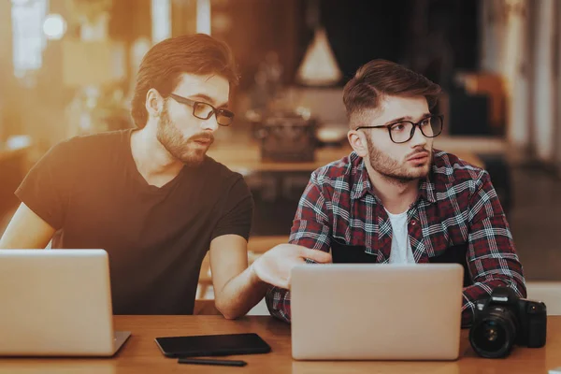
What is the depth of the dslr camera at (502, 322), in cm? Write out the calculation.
Edges: (470, 326), (546, 326)
True span across the view ≈ 15.7 cm
Span in pixels = 546 - 470 = 76 px
Focal length ≈ 1470 px
Distance = focal length × true span / span in pixels = 1470 × 15.7 / 76 = 303.7 cm
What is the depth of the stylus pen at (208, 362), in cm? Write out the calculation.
Edges: (178, 360), (247, 363)
True span across the view ≈ 13.9 cm
Span in pixels = √((247 - 178)² + (363 - 360)²) = 69 px
Distance = focal length × true span / span in pixels = 1470 × 13.9 / 69 = 296.1 cm
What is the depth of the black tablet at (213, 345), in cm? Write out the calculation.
Edges: (159, 348), (267, 343)
True span across the view ≈ 22.4 cm
Span in pixels = √((267 - 159)² + (348 - 343)²) = 108 px
Distance = focal length × true span / span in pixels = 1470 × 22.4 / 108 = 304.9 cm
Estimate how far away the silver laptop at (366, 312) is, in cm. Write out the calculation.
Edges: (290, 312), (461, 312)
True span across the view ≈ 33.3 cm
Span in pixels = 461 - 290 = 171 px
Distance = focal length × true span / span in pixels = 1470 × 33.3 / 171 = 286.3 cm
